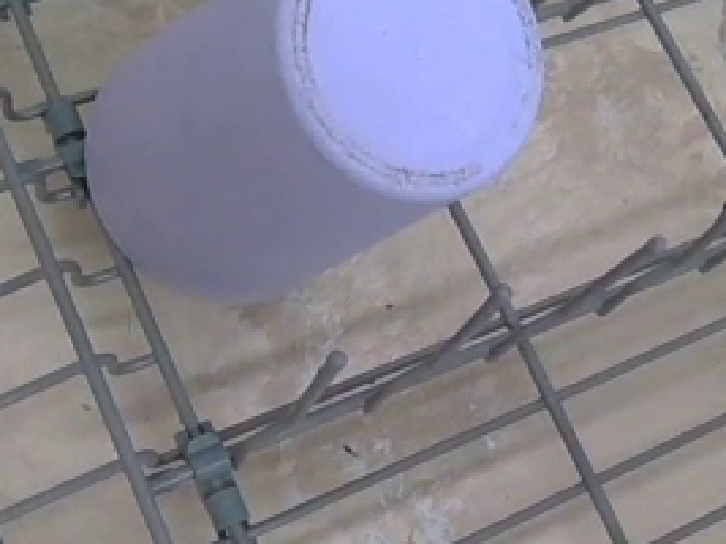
Operator: Camera distance of the point at column 167, row 409? Give it in cm.
Robot: Approx. 33.7 cm.
Operator: Where along the depth axis is the point at column 273, row 63, counting from the camera? Give it in cm.
Robot: Approx. 20.5 cm.
Operator: Depth-wise, which is further back, the point at column 311, row 178 or the point at column 28, row 306?
Robot: The point at column 28, row 306.
Operator: Tell me the distance from the viewpoint to the point at column 39, row 406. Give it in cm.
Robot: Approx. 32.7 cm.
